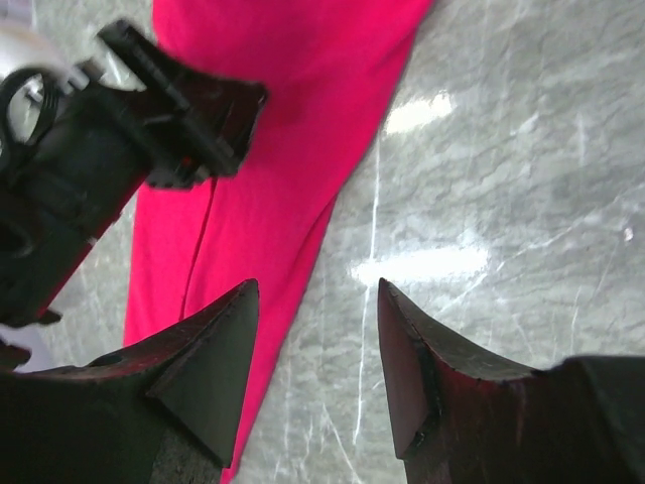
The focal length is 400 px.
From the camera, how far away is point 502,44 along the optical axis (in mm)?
224

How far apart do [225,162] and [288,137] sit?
0.244 feet

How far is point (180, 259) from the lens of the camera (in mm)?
418

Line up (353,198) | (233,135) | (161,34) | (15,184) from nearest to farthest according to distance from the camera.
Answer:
(15,184) < (233,135) < (353,198) < (161,34)

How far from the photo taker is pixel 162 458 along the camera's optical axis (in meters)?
0.070

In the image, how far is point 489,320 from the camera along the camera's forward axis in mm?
278

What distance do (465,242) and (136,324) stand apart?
41.8cm

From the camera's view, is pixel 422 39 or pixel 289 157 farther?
pixel 289 157

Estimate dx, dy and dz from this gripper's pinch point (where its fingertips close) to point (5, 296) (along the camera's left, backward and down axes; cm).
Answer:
(14.9, -3.6, 0.8)

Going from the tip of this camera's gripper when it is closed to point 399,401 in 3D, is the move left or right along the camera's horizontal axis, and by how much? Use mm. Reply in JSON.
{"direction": "right", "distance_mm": 23}

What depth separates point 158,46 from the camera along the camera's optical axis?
0.208 metres

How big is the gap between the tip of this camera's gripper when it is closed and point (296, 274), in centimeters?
19.6

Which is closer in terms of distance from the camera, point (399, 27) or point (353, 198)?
point (399, 27)

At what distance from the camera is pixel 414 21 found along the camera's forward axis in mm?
236

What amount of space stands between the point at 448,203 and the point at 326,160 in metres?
0.094

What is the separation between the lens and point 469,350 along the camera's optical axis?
0.273ft

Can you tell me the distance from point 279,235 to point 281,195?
36 millimetres

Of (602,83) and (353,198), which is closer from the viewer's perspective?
(602,83)

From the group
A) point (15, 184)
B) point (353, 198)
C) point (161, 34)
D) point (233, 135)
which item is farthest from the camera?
point (161, 34)

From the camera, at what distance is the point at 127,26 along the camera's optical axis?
0.191 metres

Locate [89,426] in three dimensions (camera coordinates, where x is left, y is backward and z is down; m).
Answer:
(0.032, -0.052, 0.025)

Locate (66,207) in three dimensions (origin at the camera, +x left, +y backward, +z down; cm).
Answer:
(13.8, -20.5, -1.7)

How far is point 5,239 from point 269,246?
191 millimetres

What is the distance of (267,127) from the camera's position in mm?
313

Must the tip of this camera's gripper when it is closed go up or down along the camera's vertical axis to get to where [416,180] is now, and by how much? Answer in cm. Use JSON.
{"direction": "up", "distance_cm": 5.9}

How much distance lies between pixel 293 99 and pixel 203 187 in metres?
0.129

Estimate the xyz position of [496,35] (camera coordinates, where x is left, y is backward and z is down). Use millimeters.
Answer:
(-95, -224, -116)
